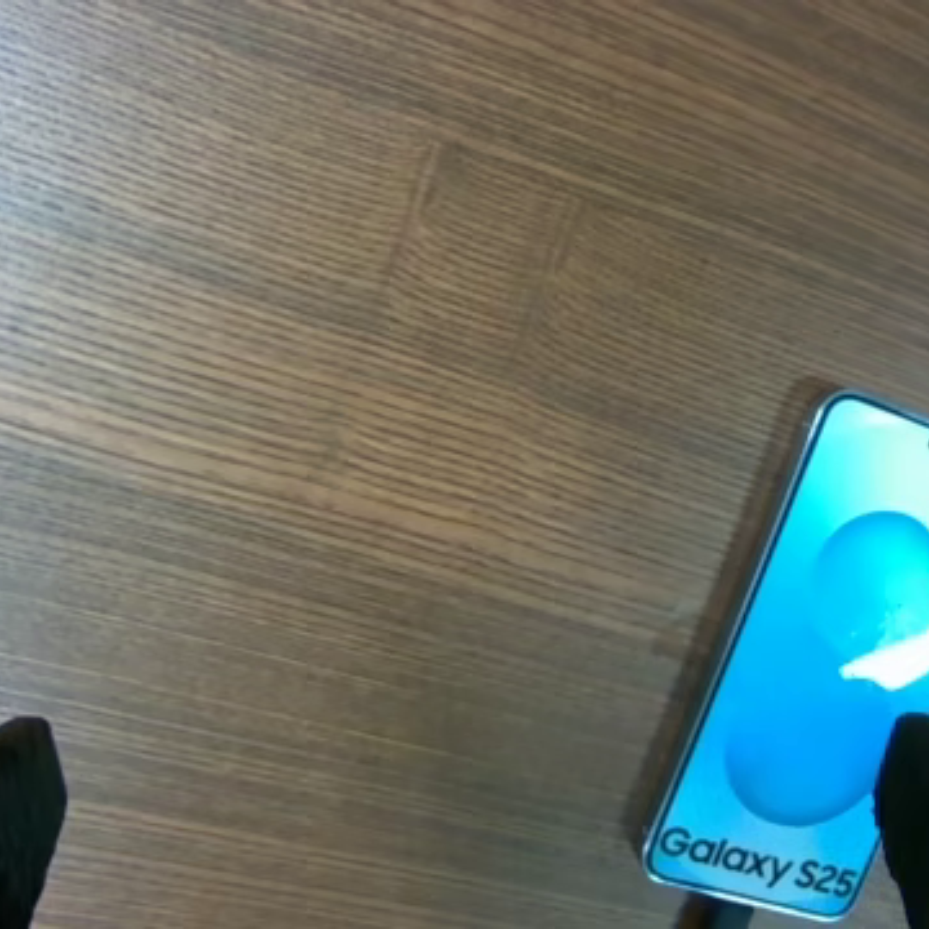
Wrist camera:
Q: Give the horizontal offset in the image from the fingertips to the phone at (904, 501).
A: 12.0 cm to the right
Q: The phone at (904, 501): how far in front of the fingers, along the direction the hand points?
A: 13.4 cm
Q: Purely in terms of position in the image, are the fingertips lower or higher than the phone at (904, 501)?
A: lower
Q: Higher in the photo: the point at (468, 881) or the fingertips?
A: the fingertips
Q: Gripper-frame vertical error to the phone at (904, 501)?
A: 3.8 cm down
